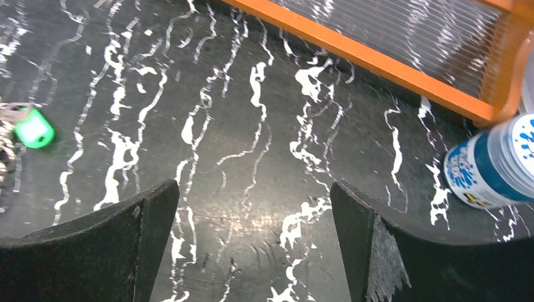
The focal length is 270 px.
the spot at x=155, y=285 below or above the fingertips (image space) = below
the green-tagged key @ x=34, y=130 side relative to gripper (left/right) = left
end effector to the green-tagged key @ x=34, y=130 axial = 7.6 centimeters
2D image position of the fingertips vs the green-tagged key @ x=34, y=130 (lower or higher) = lower
